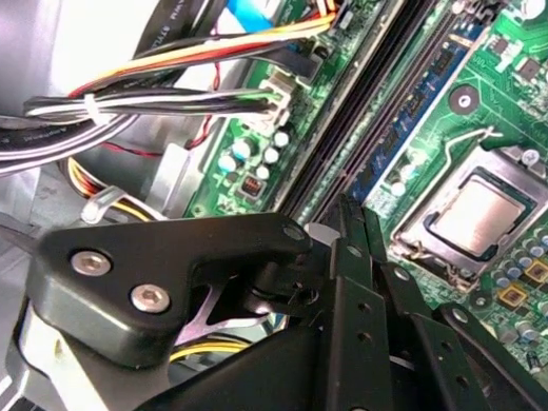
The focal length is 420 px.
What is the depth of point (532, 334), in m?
0.223
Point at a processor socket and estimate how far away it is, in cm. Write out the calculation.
Position in the image: (474, 211)
Edge pixels: (422, 266), (520, 164)
Apparent size = sqrt((520 - 422)**2 + (266 - 164)**2) = 141 px
Physical size ~ 6.5 cm
Depth = focal length * physical size / apparent size = 420 * 6.5 / 141 = 19.4 cm
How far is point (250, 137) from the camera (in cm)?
18.6
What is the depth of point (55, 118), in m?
0.131
